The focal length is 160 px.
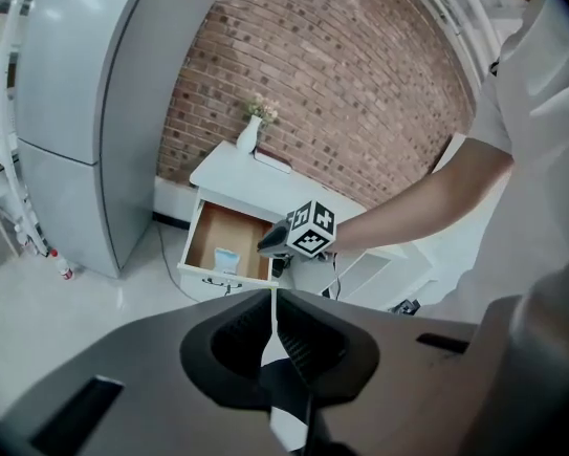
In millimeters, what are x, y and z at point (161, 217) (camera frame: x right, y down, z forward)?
(-1096, -74, 1193)

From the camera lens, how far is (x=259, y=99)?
77.7 cm

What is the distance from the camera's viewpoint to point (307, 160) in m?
1.21

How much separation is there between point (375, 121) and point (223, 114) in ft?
3.99

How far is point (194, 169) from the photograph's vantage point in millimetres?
1041

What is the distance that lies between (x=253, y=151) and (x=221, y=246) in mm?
704

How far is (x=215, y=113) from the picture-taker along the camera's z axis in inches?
32.62

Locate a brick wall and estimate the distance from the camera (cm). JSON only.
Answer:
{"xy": [357, 72], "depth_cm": 79.4}

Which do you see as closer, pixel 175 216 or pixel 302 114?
pixel 302 114

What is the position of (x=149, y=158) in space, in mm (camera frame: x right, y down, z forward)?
(-830, -409, 725)

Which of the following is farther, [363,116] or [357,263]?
[357,263]

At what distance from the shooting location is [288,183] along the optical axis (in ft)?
2.95

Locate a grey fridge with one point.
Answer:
(86,105)

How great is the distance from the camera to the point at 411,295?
5.593ft

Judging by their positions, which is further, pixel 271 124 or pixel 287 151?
pixel 287 151

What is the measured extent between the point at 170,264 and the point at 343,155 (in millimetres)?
1641

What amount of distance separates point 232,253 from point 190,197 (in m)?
0.83

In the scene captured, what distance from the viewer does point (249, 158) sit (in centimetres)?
87.8

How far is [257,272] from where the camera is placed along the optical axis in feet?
2.22
